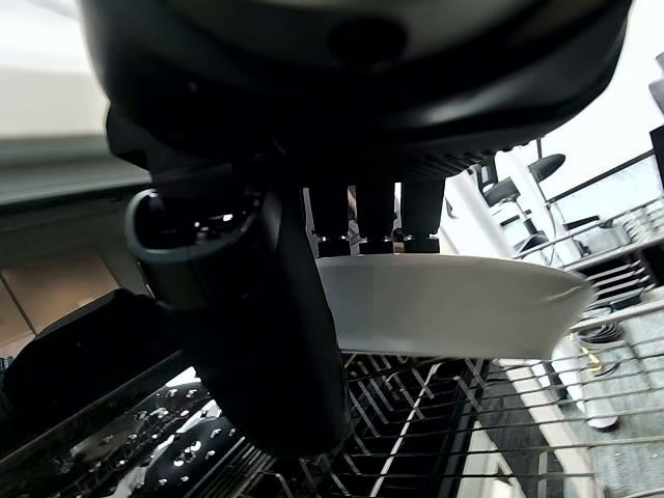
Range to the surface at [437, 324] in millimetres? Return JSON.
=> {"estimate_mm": 118}
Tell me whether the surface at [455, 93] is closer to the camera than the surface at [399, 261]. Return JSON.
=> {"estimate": true}
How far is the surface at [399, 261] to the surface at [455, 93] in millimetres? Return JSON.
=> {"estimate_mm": 70}
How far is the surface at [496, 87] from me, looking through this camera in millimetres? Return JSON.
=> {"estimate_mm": 45}
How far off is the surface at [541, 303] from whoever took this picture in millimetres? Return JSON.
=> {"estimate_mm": 117}
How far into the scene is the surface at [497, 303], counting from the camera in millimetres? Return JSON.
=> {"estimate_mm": 116}
